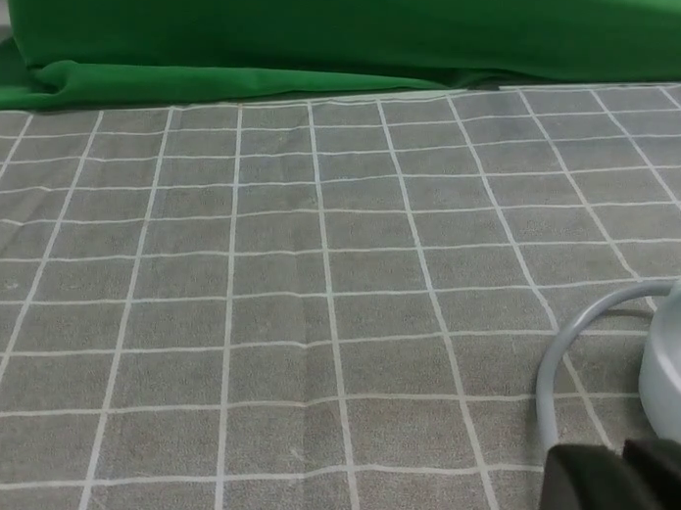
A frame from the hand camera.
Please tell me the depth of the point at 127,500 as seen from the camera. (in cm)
Roughly 31.0 centimetres
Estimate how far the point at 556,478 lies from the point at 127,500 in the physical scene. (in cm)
Roughly 23.0 centimetres
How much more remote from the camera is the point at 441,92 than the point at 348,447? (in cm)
Roughly 29.2 centimetres
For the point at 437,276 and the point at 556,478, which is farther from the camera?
The point at 437,276
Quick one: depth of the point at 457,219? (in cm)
Roughly 47.9 centimetres
